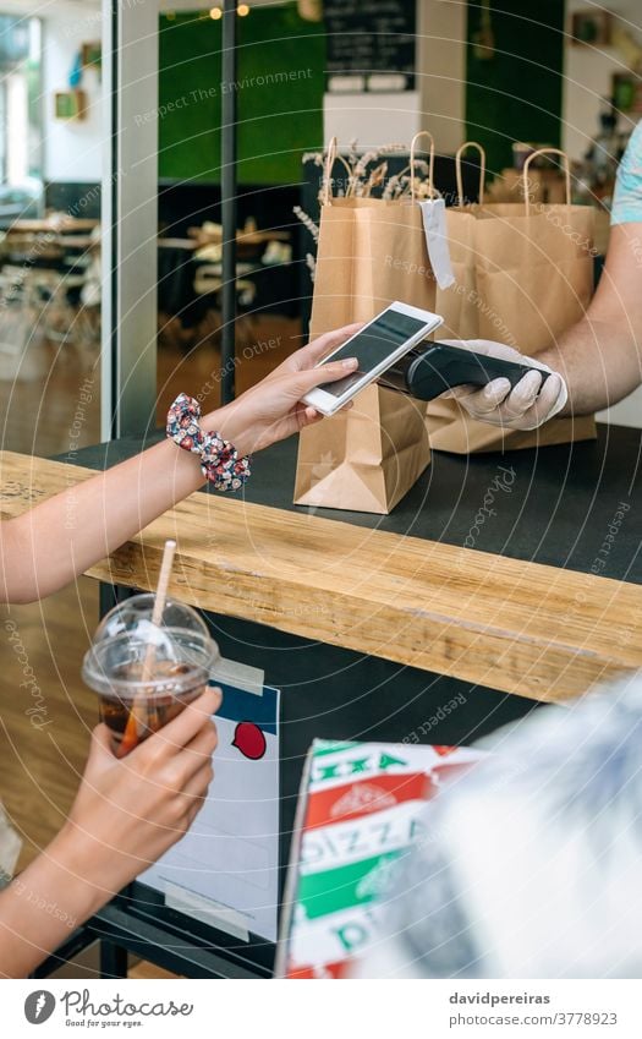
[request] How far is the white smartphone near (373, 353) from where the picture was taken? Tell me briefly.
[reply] Somewhere near 5.0 feet.
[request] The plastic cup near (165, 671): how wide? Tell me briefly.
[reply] Looks like 0.3 feet.
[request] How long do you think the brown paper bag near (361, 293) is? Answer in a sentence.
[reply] I'd guess 1.2 feet.
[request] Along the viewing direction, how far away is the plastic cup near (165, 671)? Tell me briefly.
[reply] Roughly 4.2 feet.
